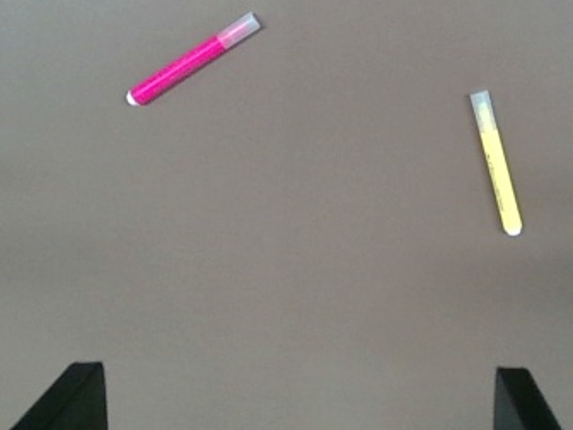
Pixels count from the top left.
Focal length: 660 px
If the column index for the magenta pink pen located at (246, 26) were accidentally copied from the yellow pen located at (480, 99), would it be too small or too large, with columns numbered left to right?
too large
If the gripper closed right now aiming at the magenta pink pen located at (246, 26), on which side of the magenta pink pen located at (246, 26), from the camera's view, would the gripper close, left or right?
right
